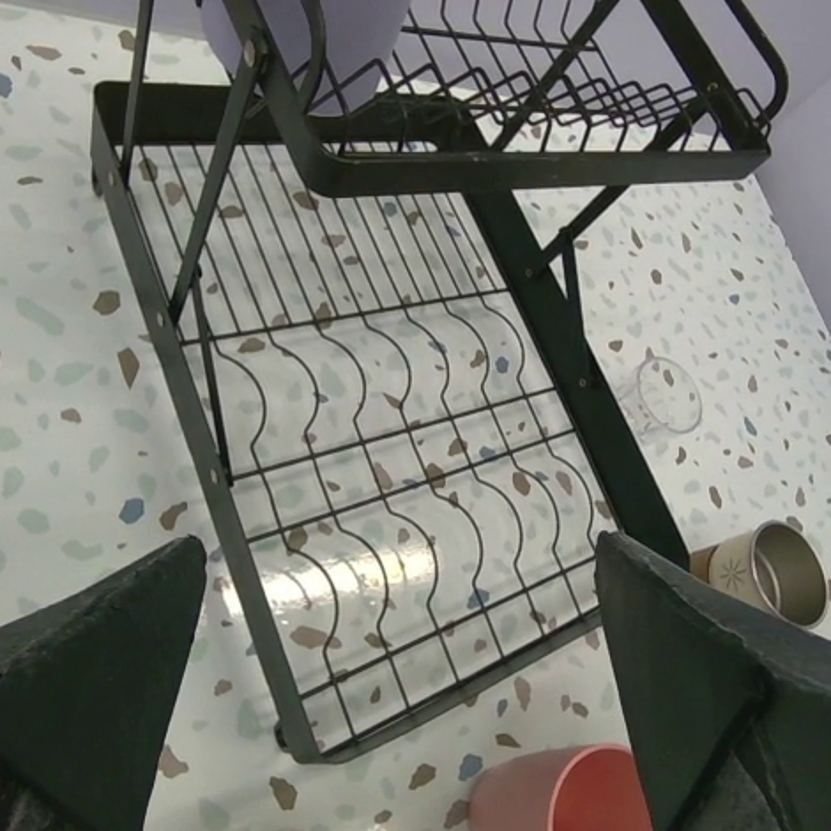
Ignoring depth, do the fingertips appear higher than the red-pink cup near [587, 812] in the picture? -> Yes.
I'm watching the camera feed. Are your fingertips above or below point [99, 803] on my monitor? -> The fingertips appear above point [99, 803] in the picture.
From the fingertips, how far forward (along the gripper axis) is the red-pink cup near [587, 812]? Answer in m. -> Something like 0.013 m.
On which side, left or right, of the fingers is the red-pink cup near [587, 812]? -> Right!
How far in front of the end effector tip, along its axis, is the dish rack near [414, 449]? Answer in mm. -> 231 mm in the pointing direction.
